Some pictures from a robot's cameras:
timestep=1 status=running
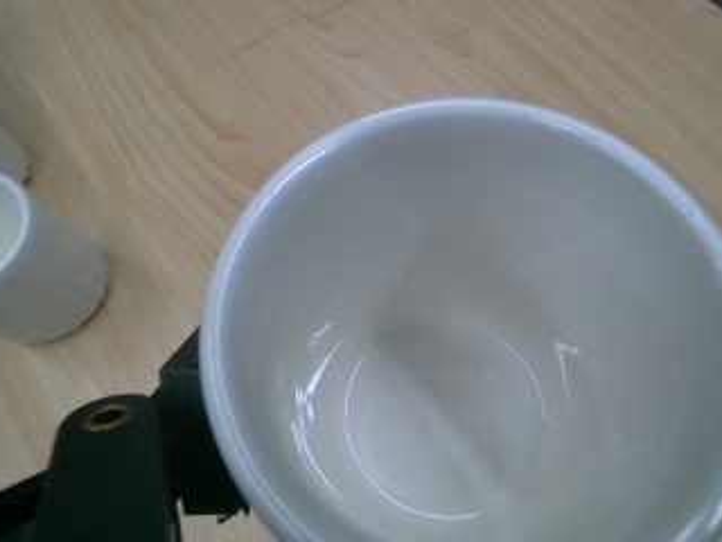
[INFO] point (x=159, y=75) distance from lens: 13.1 in.
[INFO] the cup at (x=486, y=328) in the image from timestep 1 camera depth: 4.1 in.
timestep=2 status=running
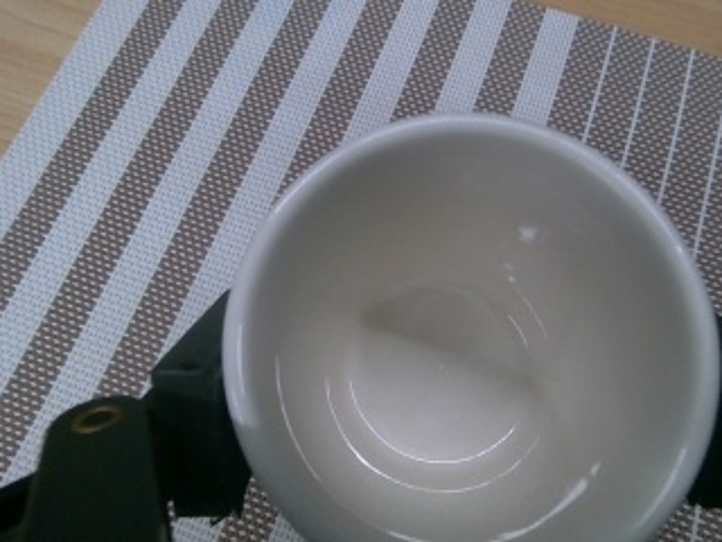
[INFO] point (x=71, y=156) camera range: 6.1 in.
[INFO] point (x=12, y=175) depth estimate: 6.1 in.
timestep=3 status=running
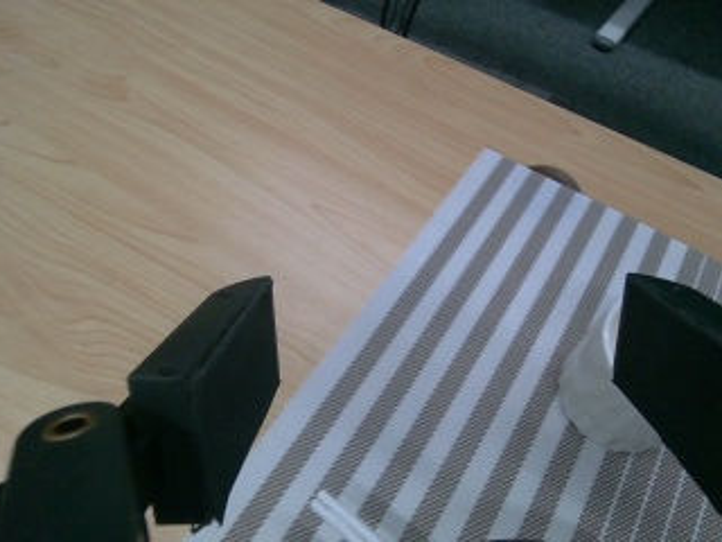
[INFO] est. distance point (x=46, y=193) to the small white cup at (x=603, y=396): 13.8 in.
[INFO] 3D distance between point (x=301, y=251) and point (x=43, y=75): 10.1 in.
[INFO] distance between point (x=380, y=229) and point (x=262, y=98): 5.8 in.
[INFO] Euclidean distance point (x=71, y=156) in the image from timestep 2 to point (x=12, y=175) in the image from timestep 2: 0.7 in.
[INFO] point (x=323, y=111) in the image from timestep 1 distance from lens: 12.4 in.
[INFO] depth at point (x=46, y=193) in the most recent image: 13.1 in.
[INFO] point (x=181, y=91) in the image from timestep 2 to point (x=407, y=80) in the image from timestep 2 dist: 2.8 in.
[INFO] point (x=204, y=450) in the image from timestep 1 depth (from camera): 2.8 in.
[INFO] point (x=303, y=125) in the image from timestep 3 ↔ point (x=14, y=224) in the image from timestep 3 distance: 7.5 in.
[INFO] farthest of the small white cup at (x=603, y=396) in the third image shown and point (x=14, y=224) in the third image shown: Point (x=14, y=224) in the third image shown.
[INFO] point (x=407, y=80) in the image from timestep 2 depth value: 6.0 in.
